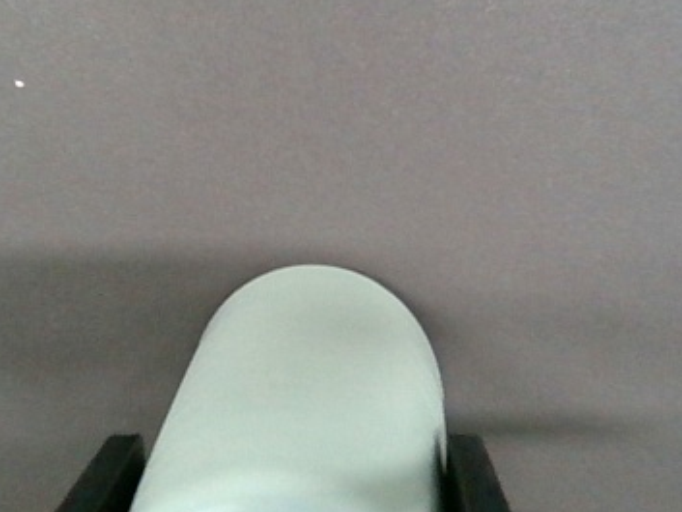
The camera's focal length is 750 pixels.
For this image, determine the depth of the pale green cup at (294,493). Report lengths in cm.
11.3
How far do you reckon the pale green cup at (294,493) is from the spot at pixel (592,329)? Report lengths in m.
0.110
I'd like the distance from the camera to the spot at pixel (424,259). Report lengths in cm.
19.2
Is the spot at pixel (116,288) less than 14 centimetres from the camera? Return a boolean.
False
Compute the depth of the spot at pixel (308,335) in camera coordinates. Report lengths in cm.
16.0
